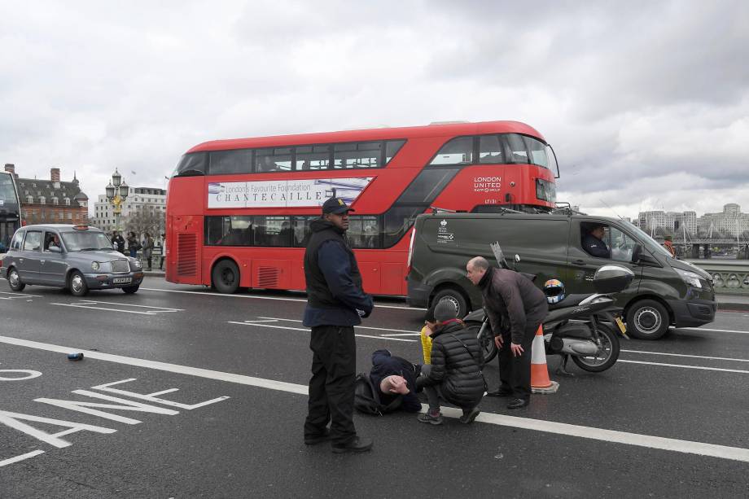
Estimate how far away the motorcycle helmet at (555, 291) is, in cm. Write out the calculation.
Opposite edges: (554, 278), (554, 304)
Physical size ≈ 32.3 cm
Size in the image = 304 - 278 = 26 px
Focal length ≈ 580 px
Depth = focal length · physical size / size in the image = 580 · 32.3 / 26 = 720.5 cm
